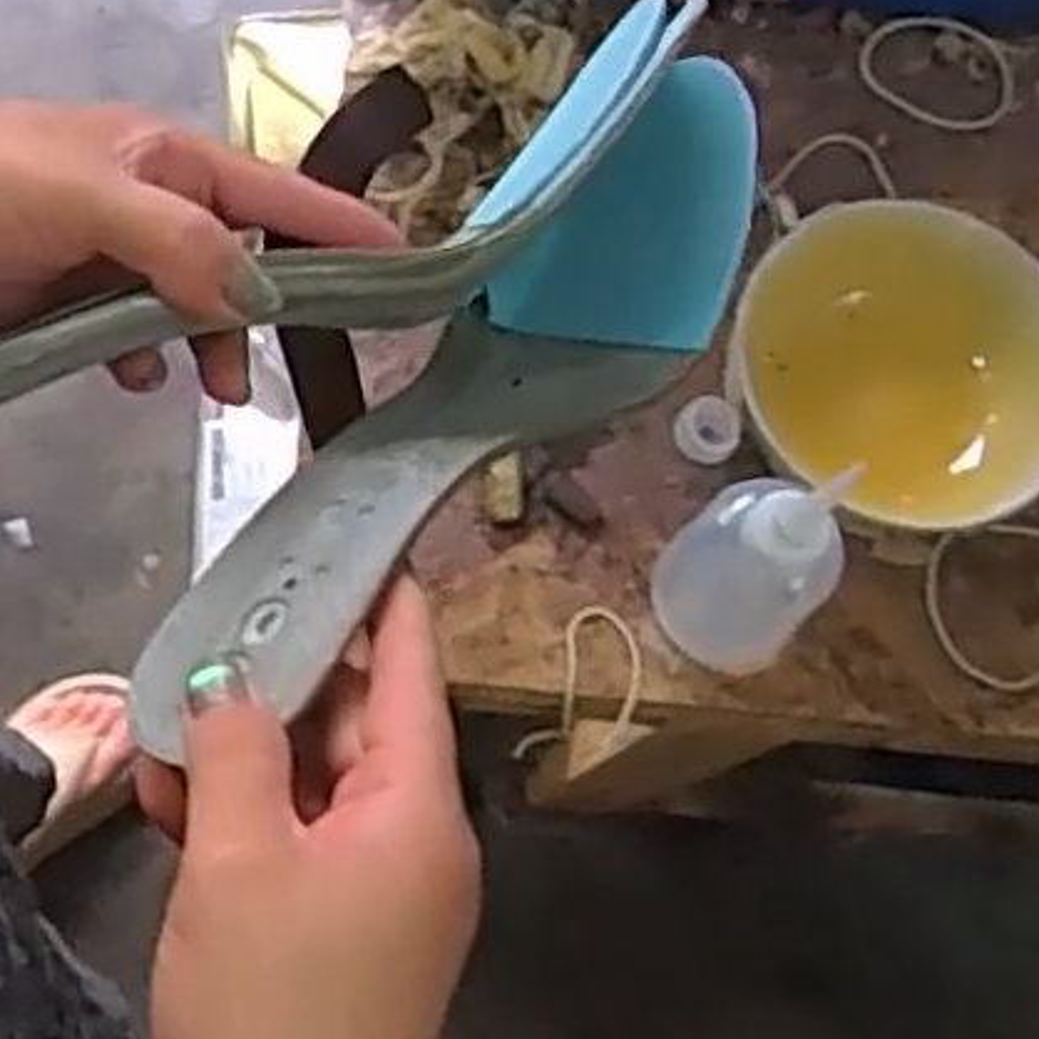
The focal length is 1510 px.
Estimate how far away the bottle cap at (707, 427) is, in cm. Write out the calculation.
Endpoints: (707, 394), (707, 468)
True span: about 3.4 cm
Span in the image = 468 - 394 = 74 px
Depth = focal length * true span / span in the image = 1510 * 3.4 / 74 = 69.4 cm
